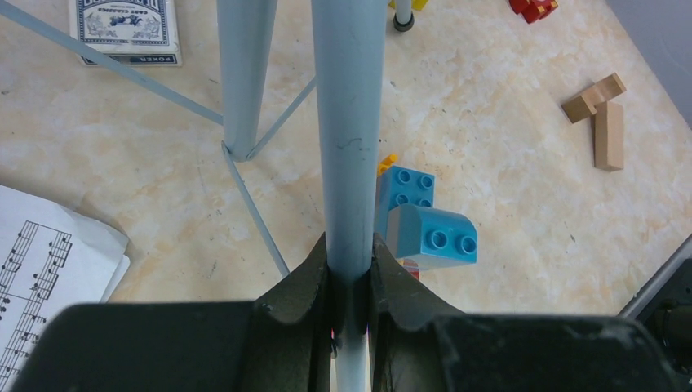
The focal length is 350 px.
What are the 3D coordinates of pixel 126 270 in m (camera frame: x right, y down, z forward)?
(-0.146, 0.048, 0.226)

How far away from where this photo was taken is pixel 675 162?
434 mm

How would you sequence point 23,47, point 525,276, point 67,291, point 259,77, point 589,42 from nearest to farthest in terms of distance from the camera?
point 259,77 → point 67,291 → point 23,47 → point 525,276 → point 589,42

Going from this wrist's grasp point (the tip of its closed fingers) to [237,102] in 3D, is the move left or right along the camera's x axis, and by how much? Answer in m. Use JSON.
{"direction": "left", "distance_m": 0.053}

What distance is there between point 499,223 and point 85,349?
1.108 feet

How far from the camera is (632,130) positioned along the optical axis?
424mm

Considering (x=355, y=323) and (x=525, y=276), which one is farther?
(x=525, y=276)

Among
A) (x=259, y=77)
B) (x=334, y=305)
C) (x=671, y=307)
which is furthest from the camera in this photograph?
(x=671, y=307)

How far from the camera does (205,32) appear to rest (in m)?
0.28

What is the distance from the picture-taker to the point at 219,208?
10.00 inches

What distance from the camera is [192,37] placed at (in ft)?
0.92

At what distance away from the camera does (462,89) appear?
1.163ft

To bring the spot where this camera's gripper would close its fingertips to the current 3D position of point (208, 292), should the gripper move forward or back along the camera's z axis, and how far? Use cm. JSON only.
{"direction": "forward", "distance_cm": 8.9}

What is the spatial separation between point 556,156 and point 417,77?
174mm

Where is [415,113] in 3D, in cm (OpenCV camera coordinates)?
(6.0, -7.7, 32.9)

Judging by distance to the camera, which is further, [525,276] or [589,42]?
[589,42]

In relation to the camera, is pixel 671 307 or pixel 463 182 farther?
pixel 671 307

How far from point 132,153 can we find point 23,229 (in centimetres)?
7.5

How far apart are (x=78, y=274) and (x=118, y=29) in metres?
0.17

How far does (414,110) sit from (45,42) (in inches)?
11.30

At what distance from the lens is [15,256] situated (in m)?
0.20

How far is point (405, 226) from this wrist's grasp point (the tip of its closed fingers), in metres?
0.05

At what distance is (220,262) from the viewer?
24.5cm

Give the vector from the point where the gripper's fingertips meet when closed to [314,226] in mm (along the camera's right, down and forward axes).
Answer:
(-29, 4, 123)

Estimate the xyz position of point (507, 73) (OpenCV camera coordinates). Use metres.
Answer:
(0.169, -0.134, 0.380)

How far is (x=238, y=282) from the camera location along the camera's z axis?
9.68 inches

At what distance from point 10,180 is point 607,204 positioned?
51.8 centimetres
